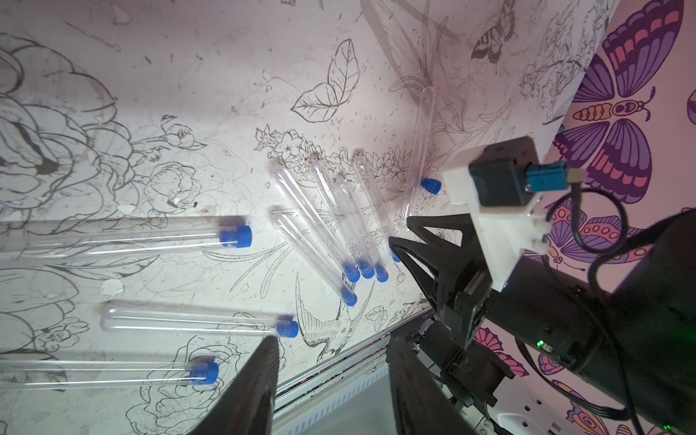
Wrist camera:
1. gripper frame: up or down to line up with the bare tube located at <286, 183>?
up
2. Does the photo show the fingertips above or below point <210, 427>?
above
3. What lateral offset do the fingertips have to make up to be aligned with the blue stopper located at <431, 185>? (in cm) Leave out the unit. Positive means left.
-11.3
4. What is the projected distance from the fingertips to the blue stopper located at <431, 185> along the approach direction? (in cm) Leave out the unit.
21.1
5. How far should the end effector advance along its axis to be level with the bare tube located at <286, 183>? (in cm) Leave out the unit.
11.6
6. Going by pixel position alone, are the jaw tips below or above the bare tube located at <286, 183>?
below
